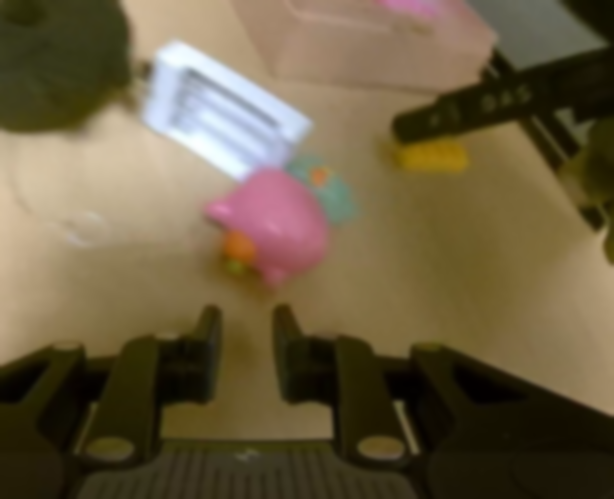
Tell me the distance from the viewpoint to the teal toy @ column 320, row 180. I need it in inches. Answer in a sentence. From the viewpoint of this photo, the teal toy @ column 320, row 180 is 8.1 inches away.
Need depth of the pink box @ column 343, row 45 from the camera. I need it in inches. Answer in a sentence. In camera coordinates, the pink box @ column 343, row 45 has a depth of 11.1 inches.
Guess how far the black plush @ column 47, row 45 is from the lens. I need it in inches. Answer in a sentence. The camera sees the black plush @ column 47, row 45 at a depth of 5.8 inches.
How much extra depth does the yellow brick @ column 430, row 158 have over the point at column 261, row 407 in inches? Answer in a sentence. Compared with the point at column 261, row 407, the yellow brick @ column 430, row 158 is farther from the lens by 4.5 inches.
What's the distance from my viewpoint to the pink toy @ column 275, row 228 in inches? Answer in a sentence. Measured from the camera, the pink toy @ column 275, row 228 is 7.0 inches away.
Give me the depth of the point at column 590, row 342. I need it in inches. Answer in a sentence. The image puts the point at column 590, row 342 at a depth of 11.2 inches.
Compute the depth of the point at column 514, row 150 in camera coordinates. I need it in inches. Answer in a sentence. The distance between the lens and the point at column 514, row 150 is 15.1 inches.
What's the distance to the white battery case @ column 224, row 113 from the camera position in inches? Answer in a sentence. Along the camera's viewing axis, the white battery case @ column 224, row 113 is 7.9 inches out.
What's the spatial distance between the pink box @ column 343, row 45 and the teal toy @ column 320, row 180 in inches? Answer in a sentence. The direct distance between the pink box @ column 343, row 45 and the teal toy @ column 320, row 180 works out to 5.1 inches.
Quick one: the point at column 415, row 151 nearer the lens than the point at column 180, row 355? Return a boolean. false
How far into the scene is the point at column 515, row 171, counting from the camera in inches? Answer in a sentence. The estimated depth of the point at column 515, row 171 from the camera is 14.3 inches.
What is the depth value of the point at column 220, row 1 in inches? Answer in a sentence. The point at column 220, row 1 lies at roughly 12.7 inches from the camera.
